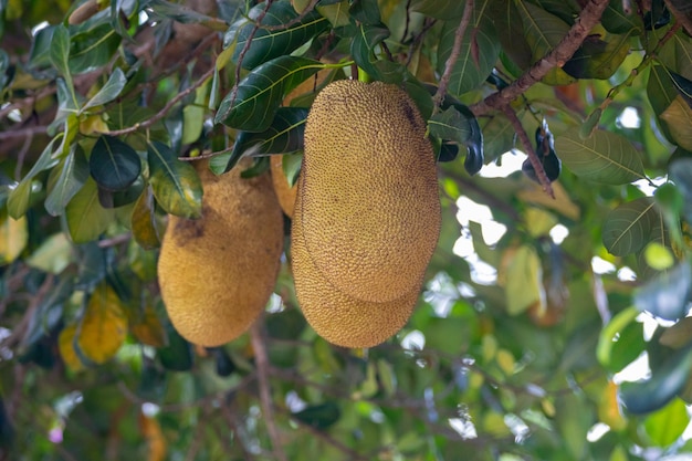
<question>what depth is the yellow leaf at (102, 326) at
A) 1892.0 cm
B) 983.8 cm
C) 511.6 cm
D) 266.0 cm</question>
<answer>D</answer>
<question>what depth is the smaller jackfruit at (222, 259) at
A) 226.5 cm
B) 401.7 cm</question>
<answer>A</answer>
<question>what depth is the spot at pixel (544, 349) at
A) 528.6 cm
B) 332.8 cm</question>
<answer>B</answer>
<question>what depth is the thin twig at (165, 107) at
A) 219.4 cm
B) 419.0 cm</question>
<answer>A</answer>
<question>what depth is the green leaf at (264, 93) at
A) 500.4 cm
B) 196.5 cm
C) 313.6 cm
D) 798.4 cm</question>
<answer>B</answer>
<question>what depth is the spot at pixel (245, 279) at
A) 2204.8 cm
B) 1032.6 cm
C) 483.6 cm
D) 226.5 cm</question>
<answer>D</answer>
